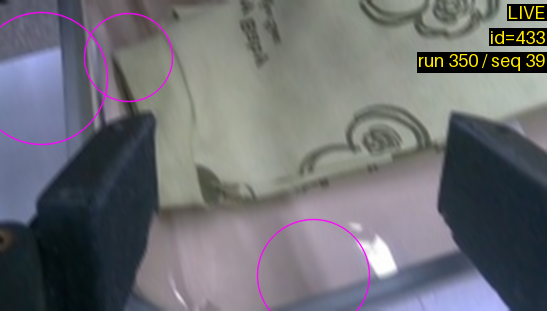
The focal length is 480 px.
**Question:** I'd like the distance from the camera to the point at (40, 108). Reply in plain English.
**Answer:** The point at (40, 108) lies at roughly 23.5 cm from the camera.

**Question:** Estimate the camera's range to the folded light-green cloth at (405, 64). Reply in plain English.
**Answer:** From the lens, the folded light-green cloth at (405, 64) is about 19.6 cm away.

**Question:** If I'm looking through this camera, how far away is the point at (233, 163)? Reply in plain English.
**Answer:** The depth of the point at (233, 163) is 18.7 cm.

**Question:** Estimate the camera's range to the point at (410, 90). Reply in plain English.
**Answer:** The image puts the point at (410, 90) at a depth of 19.1 cm.

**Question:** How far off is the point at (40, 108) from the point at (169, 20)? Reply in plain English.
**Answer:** The point at (40, 108) lies at a distance from the point at (169, 20) of about 8.7 cm.

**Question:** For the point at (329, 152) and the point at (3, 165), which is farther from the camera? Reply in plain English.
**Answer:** Given the point at (329, 152) and the point at (3, 165), the farther one from the lens is the point at (3, 165).

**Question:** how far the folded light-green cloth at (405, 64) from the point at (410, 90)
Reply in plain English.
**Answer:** The distance separating the folded light-green cloth at (405, 64) and the point at (410, 90) is roughly 1.3 cm.

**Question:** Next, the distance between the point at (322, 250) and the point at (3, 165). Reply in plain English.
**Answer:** Going straight from the point at (322, 250) to the point at (3, 165) covers 15.4 cm.

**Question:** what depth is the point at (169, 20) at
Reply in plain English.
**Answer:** Looking through the camera, the point at (169, 20) is about 20.2 cm away.

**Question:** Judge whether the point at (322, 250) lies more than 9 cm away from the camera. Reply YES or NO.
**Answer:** YES

